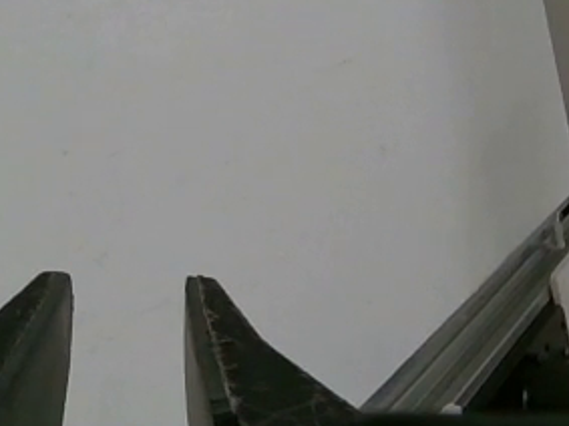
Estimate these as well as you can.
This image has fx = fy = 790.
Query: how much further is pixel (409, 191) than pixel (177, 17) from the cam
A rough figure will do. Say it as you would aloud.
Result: fifteen centimetres
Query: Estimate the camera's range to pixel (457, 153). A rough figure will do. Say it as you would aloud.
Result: fifty centimetres
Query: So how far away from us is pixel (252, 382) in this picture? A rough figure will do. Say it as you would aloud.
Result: nine centimetres
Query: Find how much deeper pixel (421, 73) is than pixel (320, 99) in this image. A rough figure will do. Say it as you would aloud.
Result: nine centimetres
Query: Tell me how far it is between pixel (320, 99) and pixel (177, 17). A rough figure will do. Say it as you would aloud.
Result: ten centimetres
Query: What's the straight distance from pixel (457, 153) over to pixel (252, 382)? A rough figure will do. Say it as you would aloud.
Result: forty-three centimetres
